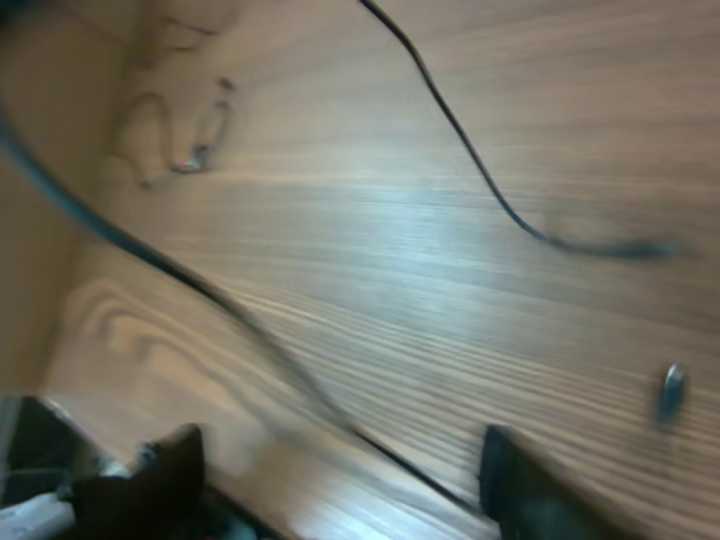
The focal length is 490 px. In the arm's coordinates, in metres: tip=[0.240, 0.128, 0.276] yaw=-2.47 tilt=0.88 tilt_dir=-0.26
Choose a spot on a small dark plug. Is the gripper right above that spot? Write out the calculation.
Small dark plug: pixel (666, 392)
Going straight down, the gripper lands at: (610, 406)
Offset right in the image ≈ 0.034 m
Offset up in the image ≈ 0.010 m
Image right, in the arm's axes = (cos(yaw), sin(yaw)) = (cos(-2.47), sin(-2.47)) = (-0.783, -0.622)
Image up, in the arm's axes = (-sin(yaw), cos(yaw)) = (0.622, -0.783)
Move = offset right * image right + offset up * image up = 0.034 * (-0.783, -0.622) + 0.010 * (0.622, -0.783) = (-0.020, -0.029) m
Goal = tip + move = (0.240, 0.128) + (-0.020, -0.029) = (0.220, 0.099) m
Distance to move = sqrt((-0.020)^2 + (-0.029)^2) = 0.035 m
Lined up (within 0.02 m)? 0.035 >= 0.02, so no
